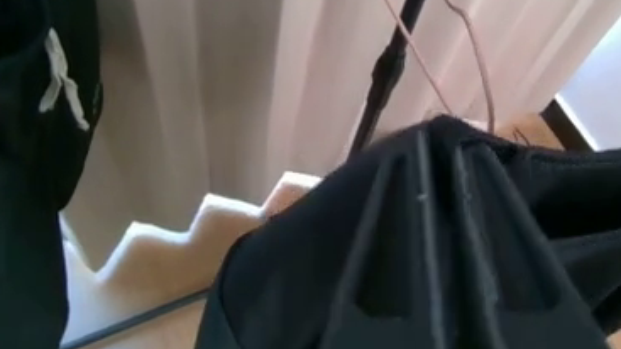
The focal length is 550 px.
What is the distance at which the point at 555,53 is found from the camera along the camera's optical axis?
1.39m

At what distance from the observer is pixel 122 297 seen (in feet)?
4.28

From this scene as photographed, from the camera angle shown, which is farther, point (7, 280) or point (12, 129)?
point (7, 280)

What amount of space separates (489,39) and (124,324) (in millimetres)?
1021

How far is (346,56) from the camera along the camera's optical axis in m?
1.11

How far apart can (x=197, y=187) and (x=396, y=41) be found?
0.80 metres

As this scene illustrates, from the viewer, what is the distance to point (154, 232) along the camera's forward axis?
54.44 inches

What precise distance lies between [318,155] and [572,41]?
72.9cm

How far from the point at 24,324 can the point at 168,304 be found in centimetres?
68.1

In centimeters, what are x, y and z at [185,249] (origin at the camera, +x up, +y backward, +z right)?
(-18.0, -138.8, -29.3)

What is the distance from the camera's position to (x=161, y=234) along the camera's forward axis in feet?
4.56

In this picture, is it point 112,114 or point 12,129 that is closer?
point 12,129

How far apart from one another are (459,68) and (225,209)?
677mm

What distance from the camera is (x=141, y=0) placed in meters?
0.77

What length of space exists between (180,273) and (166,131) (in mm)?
457

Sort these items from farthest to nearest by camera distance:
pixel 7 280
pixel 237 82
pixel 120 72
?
pixel 237 82 → pixel 120 72 → pixel 7 280

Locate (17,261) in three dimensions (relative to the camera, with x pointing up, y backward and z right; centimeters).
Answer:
(-8.7, -60.3, -28.9)

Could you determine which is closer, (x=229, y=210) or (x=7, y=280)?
(x=7, y=280)

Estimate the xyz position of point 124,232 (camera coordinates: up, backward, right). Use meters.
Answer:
(-0.133, -1.336, -0.416)

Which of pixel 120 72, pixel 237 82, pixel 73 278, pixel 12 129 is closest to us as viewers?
pixel 12 129

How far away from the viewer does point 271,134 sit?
1.18 m

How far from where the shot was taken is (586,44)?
140.2cm

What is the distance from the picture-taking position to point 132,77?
88.9cm
